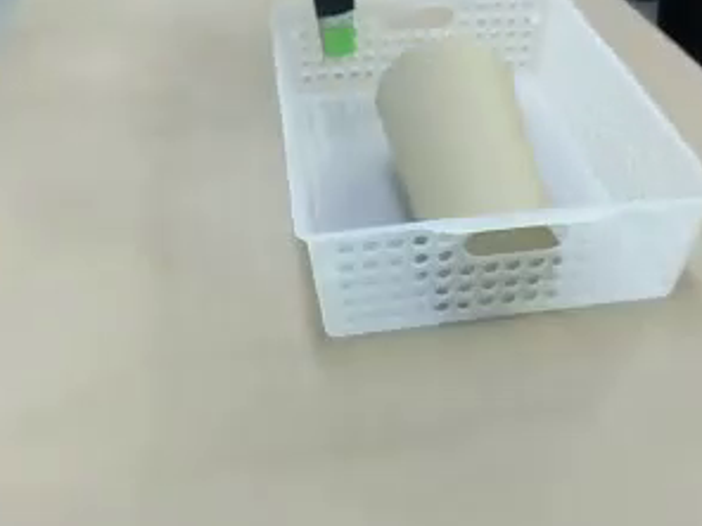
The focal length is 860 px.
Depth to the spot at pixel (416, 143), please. approx. 0.454 metres
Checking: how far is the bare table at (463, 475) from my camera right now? approx. 0.372 metres
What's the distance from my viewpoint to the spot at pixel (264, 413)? approx. 0.407 metres
